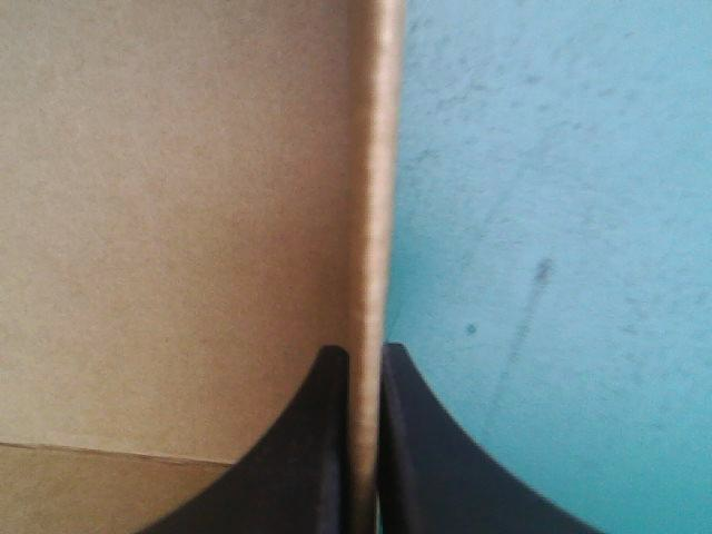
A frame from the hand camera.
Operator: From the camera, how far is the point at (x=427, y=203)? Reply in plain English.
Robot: The depth of the point at (x=427, y=203) is 22.3 centimetres.
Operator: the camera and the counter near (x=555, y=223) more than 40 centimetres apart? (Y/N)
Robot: N
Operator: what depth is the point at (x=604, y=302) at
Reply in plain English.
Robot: The camera sees the point at (x=604, y=302) at a depth of 23.1 centimetres.
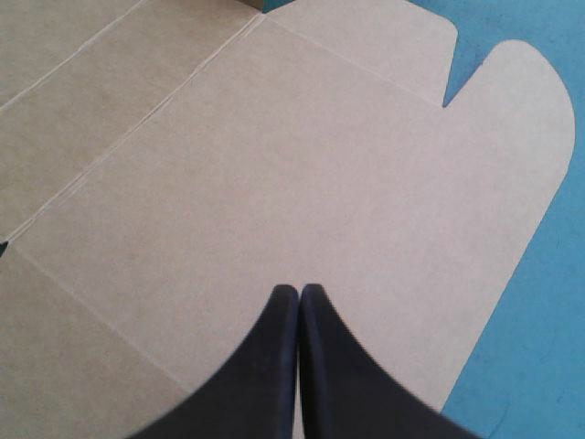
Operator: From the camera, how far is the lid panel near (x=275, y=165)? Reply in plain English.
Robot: The depth of the lid panel near (x=275, y=165) is 33.2 centimetres.
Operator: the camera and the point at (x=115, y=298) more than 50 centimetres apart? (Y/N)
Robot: N
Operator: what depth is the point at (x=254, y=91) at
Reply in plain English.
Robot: The camera sees the point at (x=254, y=91) at a depth of 36.3 centimetres.
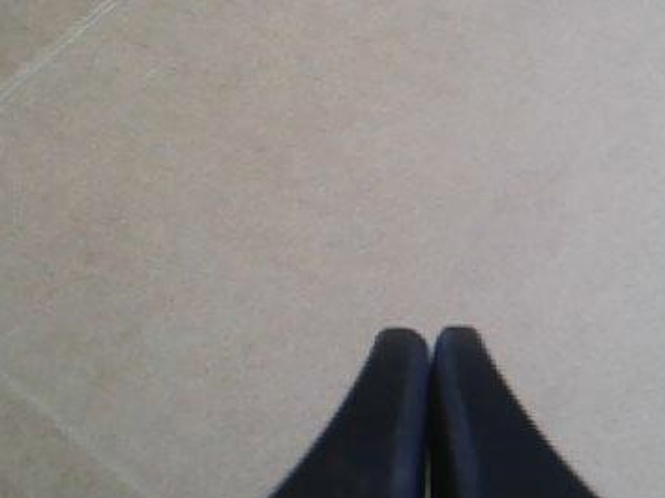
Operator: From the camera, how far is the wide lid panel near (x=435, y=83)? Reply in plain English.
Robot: The depth of the wide lid panel near (x=435, y=83) is 31.1 centimetres.
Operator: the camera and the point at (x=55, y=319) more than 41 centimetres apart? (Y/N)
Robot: N
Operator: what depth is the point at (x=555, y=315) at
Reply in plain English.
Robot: The camera sees the point at (x=555, y=315) at a depth of 26.7 centimetres.
